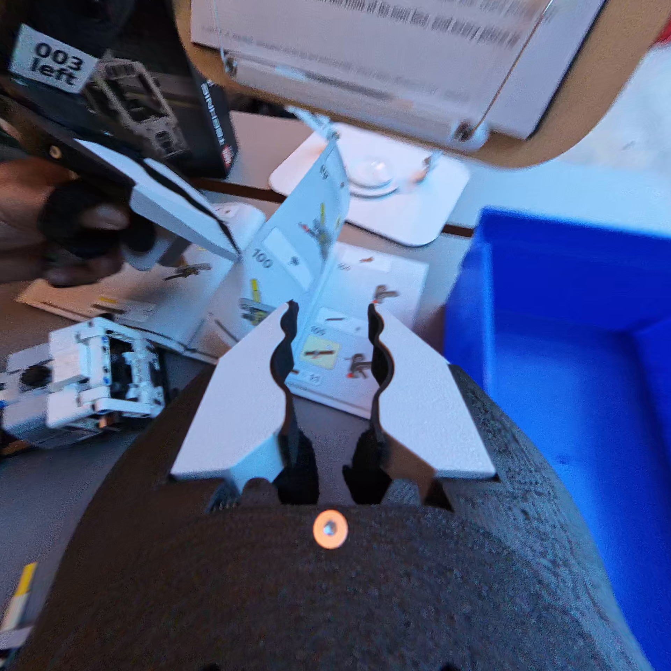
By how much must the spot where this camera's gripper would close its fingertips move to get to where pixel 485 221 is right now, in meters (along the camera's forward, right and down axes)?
(0.053, 0.110, -0.068)

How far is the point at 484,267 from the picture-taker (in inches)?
7.16

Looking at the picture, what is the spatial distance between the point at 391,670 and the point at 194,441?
56mm

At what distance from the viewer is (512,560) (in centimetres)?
4.6

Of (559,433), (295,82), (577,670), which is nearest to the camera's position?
(577,670)

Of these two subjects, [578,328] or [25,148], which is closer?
[25,148]

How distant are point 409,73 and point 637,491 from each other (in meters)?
0.352

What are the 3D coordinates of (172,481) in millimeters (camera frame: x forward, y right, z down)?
(61, -35, 32)

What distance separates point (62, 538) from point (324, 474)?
0.185 metres

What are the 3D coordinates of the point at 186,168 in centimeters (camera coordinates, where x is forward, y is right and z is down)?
(35.9, -19.0, -21.2)

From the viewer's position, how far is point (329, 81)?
0.215 m

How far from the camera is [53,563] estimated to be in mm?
190

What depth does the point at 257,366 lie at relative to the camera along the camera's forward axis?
0.092 metres

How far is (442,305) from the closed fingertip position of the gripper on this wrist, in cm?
17.5

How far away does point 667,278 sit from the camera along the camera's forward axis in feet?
0.714

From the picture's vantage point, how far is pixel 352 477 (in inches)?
8.53

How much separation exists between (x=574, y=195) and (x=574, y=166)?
2.50 inches

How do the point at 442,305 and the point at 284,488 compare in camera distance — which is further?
the point at 442,305

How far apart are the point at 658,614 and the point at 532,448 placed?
0.833 ft

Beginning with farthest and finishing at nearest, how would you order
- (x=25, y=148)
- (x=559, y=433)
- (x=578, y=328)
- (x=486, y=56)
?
(x=578, y=328), (x=559, y=433), (x=486, y=56), (x=25, y=148)

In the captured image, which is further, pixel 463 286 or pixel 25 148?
pixel 463 286

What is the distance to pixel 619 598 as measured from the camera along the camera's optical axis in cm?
18.7

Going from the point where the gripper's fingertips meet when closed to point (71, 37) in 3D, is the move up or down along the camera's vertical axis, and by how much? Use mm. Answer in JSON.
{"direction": "up", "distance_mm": 159}

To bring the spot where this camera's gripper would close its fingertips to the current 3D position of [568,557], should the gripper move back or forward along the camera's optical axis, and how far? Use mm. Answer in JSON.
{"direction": "back", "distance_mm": 103}

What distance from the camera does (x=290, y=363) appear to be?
10.3 cm

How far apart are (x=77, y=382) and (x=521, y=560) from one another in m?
0.239

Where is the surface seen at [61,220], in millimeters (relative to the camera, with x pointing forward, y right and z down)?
(164, -160, -67)
